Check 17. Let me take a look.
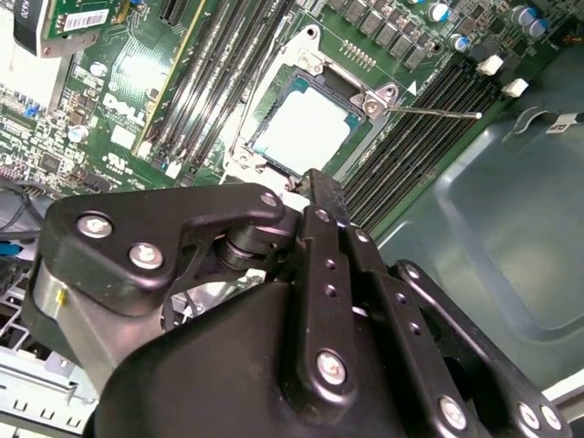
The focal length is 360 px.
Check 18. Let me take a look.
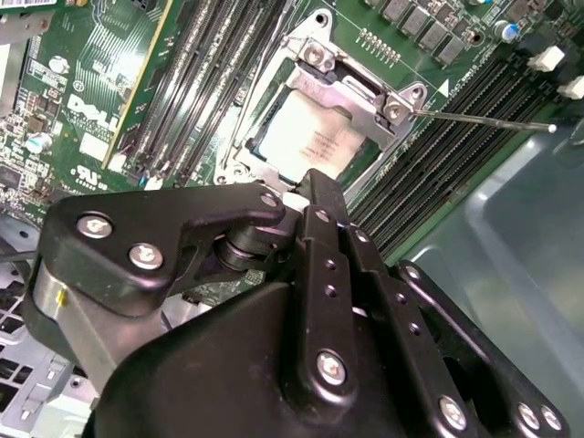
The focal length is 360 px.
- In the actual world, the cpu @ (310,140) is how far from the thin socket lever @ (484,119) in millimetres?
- 78 millimeters
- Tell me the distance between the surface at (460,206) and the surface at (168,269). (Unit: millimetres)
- 179 millimeters
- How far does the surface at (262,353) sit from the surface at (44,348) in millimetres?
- 239 millimeters
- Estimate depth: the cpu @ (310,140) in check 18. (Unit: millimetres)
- 180 millimeters
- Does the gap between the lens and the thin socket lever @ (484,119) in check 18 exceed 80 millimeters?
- yes
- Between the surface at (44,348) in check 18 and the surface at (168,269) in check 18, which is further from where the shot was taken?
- the surface at (44,348) in check 18
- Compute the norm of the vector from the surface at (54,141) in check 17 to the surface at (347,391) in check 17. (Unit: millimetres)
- 253 millimeters
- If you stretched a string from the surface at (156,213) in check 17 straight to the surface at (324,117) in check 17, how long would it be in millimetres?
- 149 millimeters
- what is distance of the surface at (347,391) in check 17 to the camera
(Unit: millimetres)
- 62 millimeters
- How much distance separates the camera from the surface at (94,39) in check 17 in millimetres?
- 179 millimeters
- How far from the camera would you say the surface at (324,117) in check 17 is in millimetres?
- 213 millimeters
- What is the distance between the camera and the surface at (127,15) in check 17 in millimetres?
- 194 millimeters
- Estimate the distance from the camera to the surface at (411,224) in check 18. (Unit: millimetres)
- 212 millimeters
